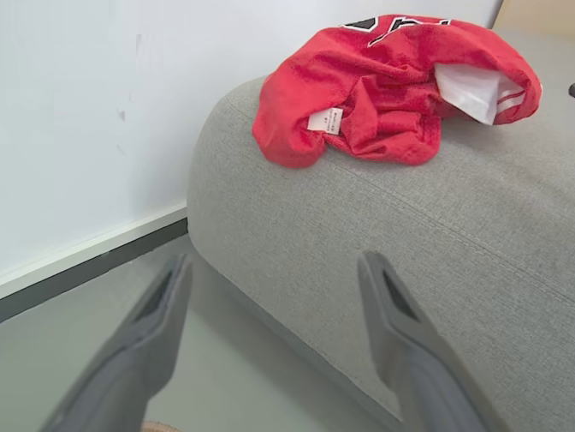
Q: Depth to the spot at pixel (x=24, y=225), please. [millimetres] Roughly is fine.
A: 515 mm
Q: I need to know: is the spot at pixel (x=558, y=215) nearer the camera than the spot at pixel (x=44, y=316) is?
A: yep
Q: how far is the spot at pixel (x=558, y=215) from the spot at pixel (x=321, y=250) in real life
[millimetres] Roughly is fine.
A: 212 mm
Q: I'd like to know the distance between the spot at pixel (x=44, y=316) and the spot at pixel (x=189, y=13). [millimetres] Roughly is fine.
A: 460 mm
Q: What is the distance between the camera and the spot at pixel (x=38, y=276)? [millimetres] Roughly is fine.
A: 549 mm
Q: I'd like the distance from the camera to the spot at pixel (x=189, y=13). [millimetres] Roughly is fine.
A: 559 mm
